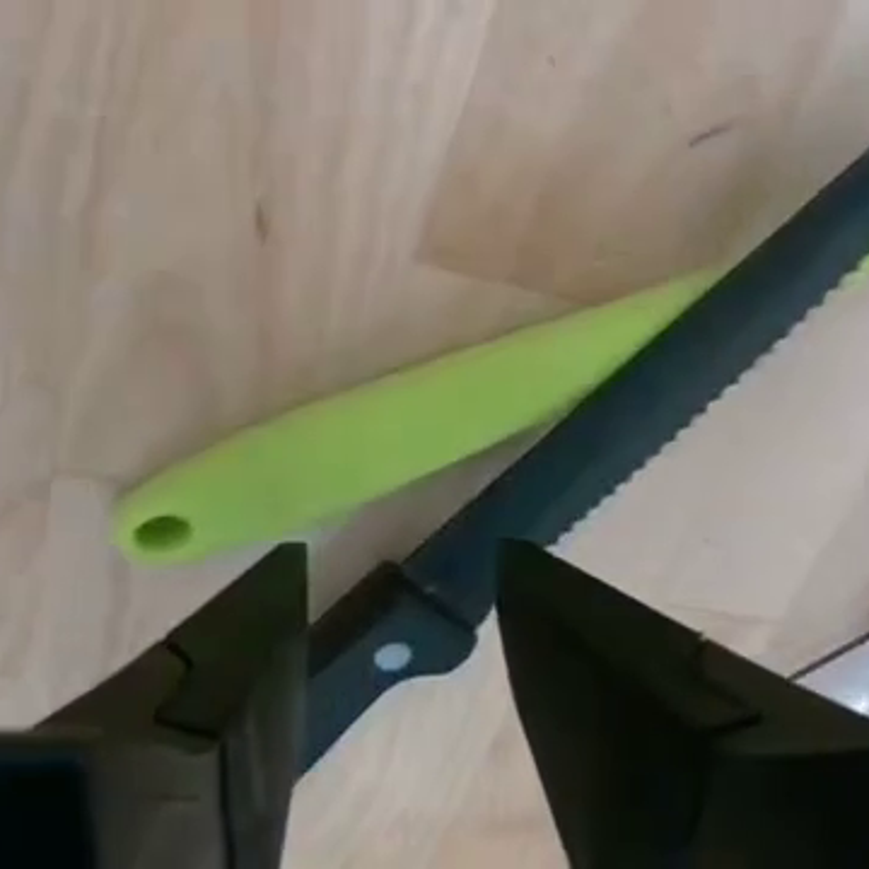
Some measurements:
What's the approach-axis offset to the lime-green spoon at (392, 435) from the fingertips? Looks like 9 mm.
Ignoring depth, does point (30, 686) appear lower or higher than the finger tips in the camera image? Point (30, 686) is lower in the camera image.
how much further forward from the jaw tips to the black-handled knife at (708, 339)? About 8 mm.
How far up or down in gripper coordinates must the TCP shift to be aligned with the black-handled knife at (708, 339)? Move 31 mm up.
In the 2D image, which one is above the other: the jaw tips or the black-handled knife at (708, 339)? The black-handled knife at (708, 339) appears above the jaw tips in the 2D image.
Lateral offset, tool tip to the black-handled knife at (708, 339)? Something like 42 mm to the right.
